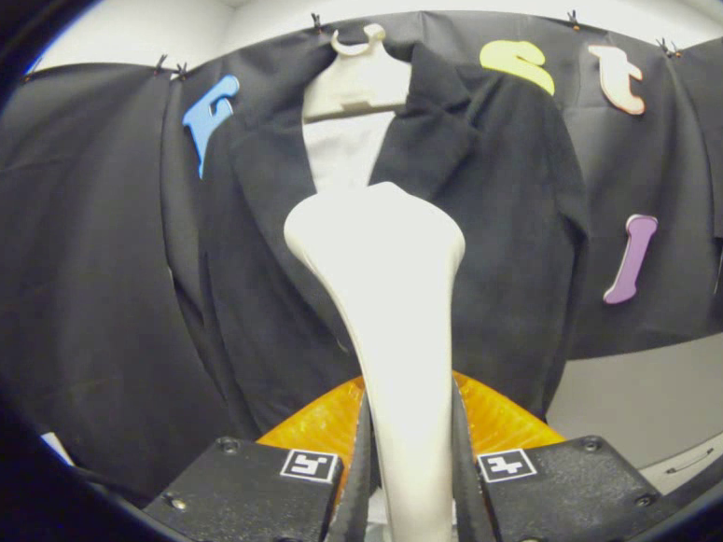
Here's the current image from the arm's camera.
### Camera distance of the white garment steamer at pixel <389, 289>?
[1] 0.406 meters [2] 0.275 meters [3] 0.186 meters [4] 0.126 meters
4

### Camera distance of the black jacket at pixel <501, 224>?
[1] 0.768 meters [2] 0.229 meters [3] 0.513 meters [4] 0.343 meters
2

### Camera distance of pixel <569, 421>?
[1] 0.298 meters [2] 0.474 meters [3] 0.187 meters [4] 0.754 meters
1

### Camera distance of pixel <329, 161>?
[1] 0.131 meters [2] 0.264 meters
2

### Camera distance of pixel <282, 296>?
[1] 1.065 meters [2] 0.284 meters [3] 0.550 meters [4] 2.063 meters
2

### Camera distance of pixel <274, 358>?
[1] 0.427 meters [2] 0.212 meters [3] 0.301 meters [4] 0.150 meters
3

